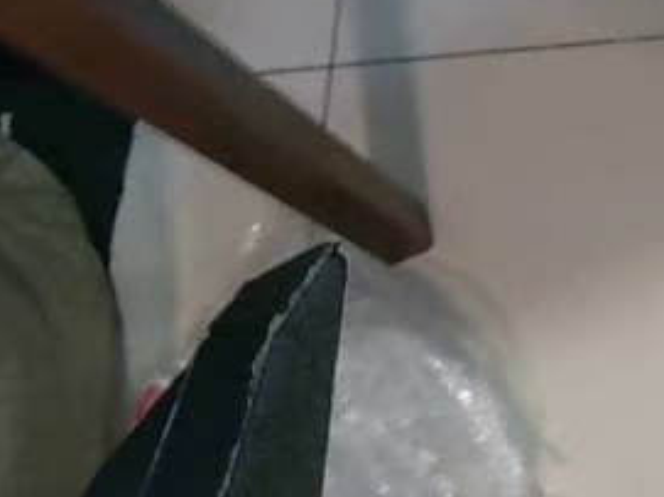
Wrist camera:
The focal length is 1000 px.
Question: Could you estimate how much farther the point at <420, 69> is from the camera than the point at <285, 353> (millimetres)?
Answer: 694 mm

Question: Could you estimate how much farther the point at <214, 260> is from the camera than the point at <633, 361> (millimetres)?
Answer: 163 mm

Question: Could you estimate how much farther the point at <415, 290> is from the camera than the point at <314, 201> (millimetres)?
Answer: 116 mm

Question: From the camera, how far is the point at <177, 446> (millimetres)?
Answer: 82 mm

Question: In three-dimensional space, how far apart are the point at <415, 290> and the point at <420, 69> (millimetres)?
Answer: 181 mm

